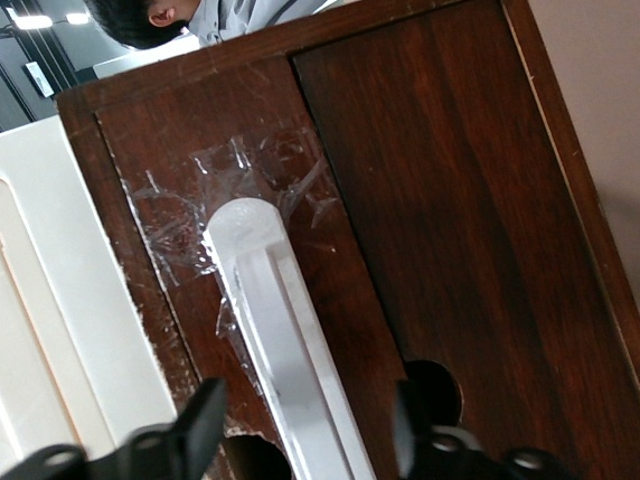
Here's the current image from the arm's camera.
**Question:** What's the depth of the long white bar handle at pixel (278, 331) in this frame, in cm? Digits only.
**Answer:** 16.3

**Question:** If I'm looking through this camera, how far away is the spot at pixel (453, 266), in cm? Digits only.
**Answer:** 20.3

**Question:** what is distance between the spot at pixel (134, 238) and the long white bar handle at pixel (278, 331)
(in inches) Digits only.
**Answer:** 2.7

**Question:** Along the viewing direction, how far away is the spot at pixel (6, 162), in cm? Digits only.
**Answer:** 18.5

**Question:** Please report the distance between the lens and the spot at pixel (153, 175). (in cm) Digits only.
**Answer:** 17.6

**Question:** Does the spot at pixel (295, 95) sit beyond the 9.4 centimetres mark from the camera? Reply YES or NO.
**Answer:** YES

